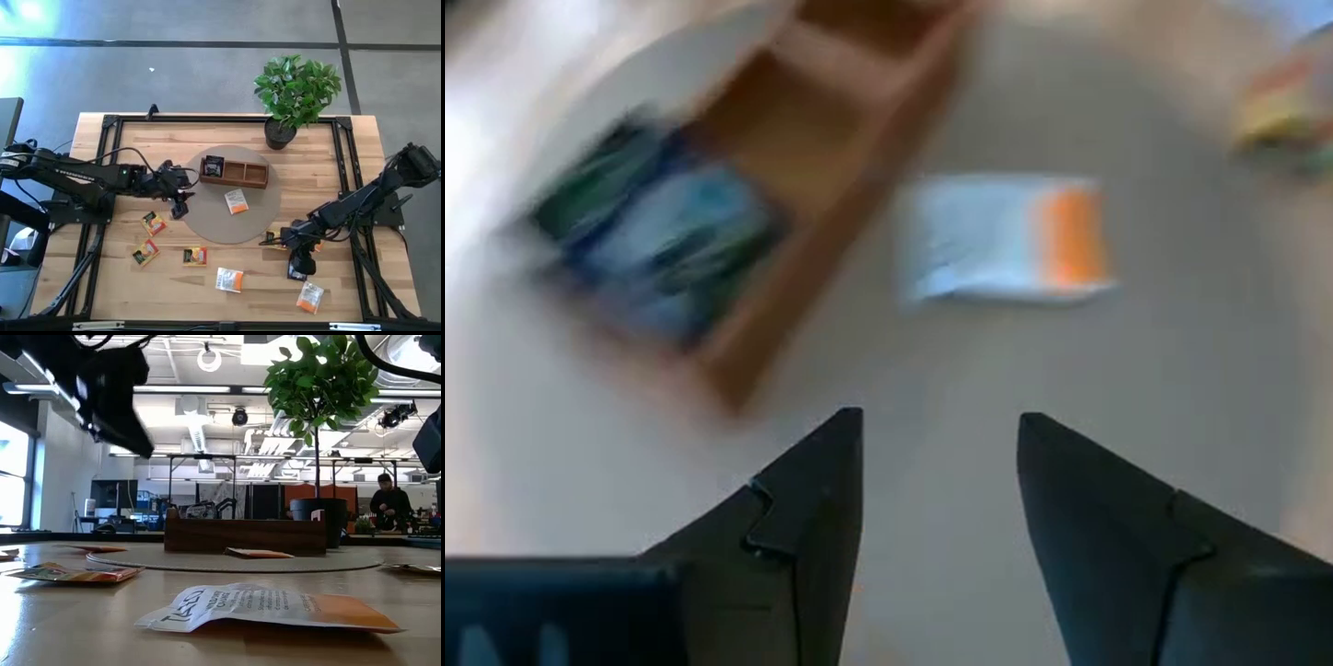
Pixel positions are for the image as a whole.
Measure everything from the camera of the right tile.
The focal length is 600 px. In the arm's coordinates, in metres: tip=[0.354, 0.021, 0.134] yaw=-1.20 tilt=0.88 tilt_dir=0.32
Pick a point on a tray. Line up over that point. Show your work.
Tray: at (805, 130)
Going straight down, the gripper lands at: (907, 567)
Gap right in the picture ≈ -0.051 m
Gap up in the picture ≈ 0.205 m
Picture right, in the arm's axes = (cos(yaw), sin(yaw)) = (cos(-1.20), sin(-1.20)) = (0.362, -0.932)
Picture up, in the arm's axes = (-sin(yaw), cos(yaw)) = (0.932, 0.362)
Move = gap right × picture right + gap up × picture up = -0.051 × (0.362, -0.932) + 0.205 × (0.932, 0.362) = (0.173, 0.122) m
New position = tip + move = (0.354, 0.021) + (0.173, 0.122) = (0.527, 0.143) m
Length of the move = √(0.173² + 0.122²) = 0.212 m
Lined up already (within 0.02 m)? 0.212 ≥ 0.02, so no
